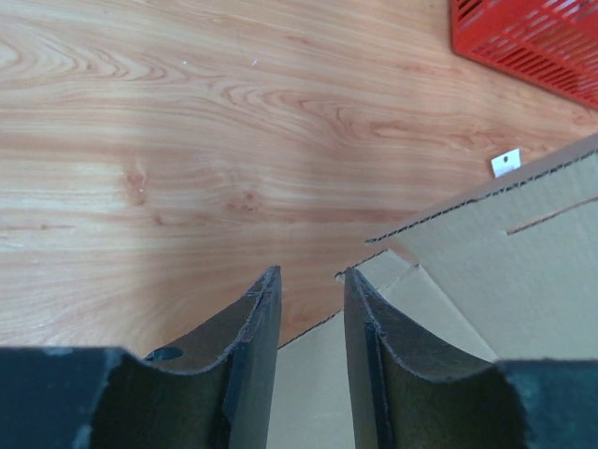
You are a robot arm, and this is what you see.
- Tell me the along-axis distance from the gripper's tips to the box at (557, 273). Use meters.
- 0.021 m
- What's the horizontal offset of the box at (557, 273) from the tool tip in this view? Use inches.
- 4.5 in to the right
